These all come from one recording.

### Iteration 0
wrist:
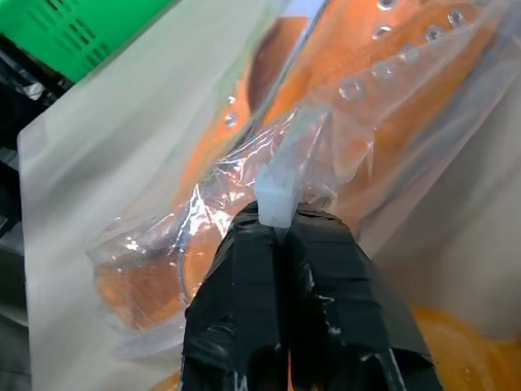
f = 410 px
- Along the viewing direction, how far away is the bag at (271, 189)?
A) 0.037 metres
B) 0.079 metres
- B) 0.079 metres
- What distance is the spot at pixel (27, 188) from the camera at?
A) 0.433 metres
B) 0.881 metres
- A) 0.433 metres

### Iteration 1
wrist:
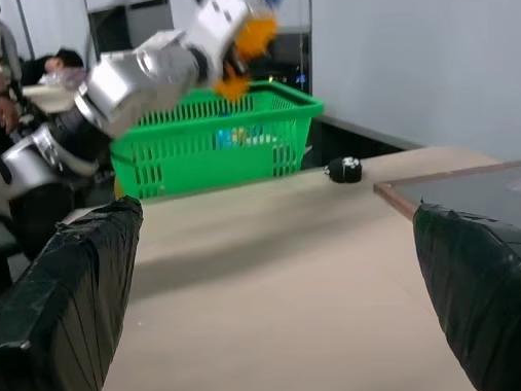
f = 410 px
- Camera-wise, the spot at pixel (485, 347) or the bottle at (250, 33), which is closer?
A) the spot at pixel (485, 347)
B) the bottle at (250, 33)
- A) the spot at pixel (485, 347)
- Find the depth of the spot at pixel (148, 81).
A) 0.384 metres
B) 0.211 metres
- A) 0.384 metres
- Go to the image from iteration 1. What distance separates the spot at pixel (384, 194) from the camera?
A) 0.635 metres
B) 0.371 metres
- A) 0.635 metres
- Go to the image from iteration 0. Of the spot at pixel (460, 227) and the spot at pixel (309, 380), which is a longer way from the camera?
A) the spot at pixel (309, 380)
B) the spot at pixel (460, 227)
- B) the spot at pixel (460, 227)
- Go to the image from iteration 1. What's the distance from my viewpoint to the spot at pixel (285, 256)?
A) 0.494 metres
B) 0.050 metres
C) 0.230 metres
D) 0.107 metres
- A) 0.494 metres
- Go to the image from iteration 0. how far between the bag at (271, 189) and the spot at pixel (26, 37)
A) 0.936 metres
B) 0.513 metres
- B) 0.513 metres
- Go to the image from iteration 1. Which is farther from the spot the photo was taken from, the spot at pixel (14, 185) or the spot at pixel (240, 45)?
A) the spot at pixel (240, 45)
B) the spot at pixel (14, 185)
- A) the spot at pixel (240, 45)
